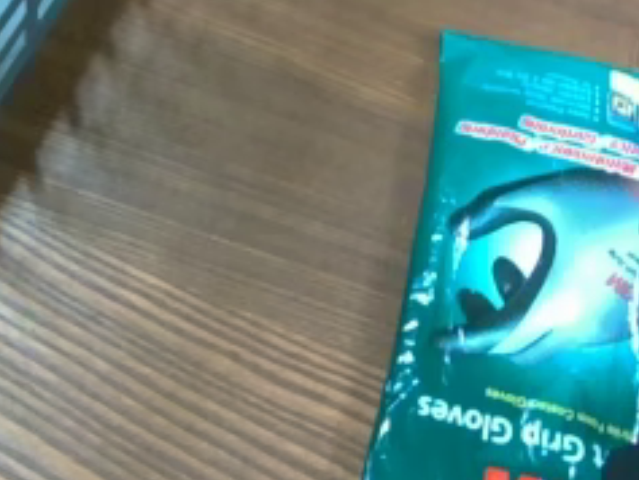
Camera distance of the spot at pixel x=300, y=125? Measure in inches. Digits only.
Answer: 16.2
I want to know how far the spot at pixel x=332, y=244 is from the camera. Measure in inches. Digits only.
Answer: 15.5
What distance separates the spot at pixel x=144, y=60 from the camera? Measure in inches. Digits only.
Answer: 16.2
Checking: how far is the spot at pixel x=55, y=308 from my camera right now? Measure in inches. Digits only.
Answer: 14.2
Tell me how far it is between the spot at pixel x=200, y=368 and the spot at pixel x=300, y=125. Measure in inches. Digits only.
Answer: 4.9
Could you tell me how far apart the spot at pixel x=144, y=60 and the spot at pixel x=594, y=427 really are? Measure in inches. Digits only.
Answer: 9.9
